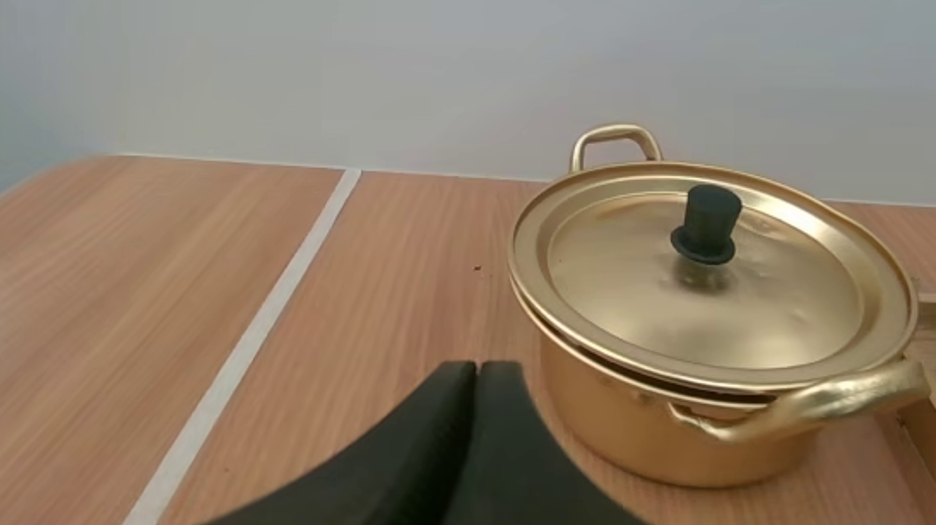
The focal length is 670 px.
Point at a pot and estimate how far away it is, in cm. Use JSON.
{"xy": [717, 315], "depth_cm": 25.1}
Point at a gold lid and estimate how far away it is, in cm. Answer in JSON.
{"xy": [811, 303], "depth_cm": 26.3}
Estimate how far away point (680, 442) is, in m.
0.247
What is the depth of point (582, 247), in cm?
29.5
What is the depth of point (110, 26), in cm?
44.5
